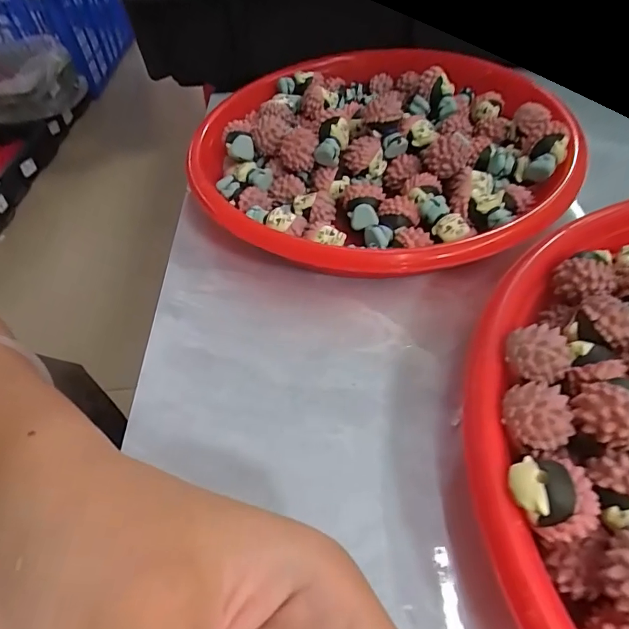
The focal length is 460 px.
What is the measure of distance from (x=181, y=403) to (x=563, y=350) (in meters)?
0.133

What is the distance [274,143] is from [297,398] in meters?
0.133

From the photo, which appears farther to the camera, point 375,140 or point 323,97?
point 323,97

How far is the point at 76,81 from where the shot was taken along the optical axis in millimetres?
2127

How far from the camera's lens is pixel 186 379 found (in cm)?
18.1

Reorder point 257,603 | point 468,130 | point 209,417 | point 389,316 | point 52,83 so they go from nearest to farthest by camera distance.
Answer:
point 257,603
point 209,417
point 389,316
point 468,130
point 52,83

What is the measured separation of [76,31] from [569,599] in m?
2.902

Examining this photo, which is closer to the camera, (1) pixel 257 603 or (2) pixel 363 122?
(1) pixel 257 603

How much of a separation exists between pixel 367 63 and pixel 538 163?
0.154 metres

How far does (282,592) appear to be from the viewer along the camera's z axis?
9.3 centimetres

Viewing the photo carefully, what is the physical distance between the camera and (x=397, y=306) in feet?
0.654

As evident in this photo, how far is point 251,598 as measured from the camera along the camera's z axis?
92 mm

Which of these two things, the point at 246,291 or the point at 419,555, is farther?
the point at 246,291

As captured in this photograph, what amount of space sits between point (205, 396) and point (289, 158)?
12.3 cm

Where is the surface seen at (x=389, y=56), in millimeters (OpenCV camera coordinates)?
(49, -168, 299)

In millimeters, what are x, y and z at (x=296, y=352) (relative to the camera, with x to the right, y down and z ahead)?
(-7, 16, 187)

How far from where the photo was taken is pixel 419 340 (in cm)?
18.7

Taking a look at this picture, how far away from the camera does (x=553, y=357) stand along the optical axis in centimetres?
13.6

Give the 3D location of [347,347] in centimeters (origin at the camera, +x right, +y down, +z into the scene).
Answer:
(1.3, 1.3, 18.6)

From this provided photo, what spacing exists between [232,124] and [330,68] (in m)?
0.104

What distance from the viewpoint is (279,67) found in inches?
11.25

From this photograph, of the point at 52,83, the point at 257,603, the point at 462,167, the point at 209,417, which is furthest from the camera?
the point at 52,83

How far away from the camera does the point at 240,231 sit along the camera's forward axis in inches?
7.77
